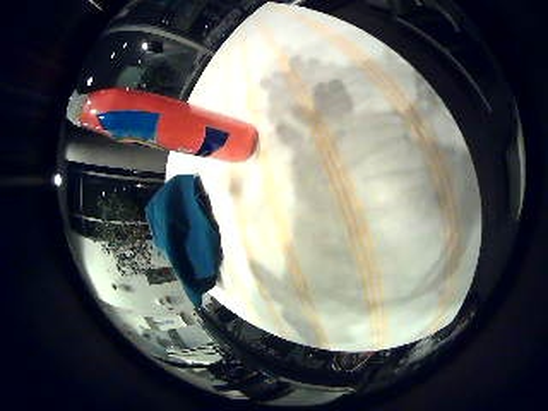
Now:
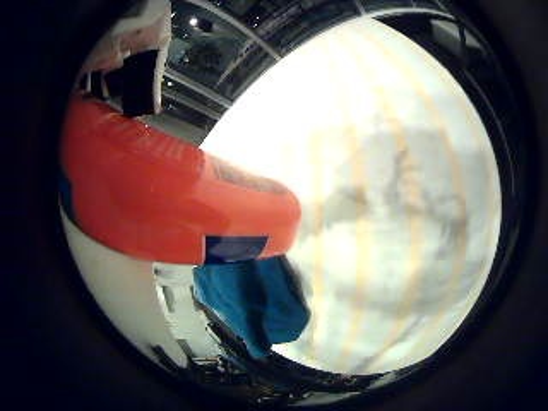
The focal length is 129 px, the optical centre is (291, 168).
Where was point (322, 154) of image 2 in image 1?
[213, 102]
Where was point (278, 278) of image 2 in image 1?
[191, 195]
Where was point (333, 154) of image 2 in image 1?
[217, 99]
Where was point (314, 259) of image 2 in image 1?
[210, 170]
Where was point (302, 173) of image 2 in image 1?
hidden
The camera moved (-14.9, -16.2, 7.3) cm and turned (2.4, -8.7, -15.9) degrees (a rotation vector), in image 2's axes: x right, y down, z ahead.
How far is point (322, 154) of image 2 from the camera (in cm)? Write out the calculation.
Match in image 1: (213, 102)
Lens distortion: too large to triangulate
Depth ≈ 21.6 cm
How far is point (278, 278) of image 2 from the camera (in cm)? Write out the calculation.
Match in image 1: (191, 195)
Lens distortion: too large to triangulate
Depth ≈ 16.3 cm
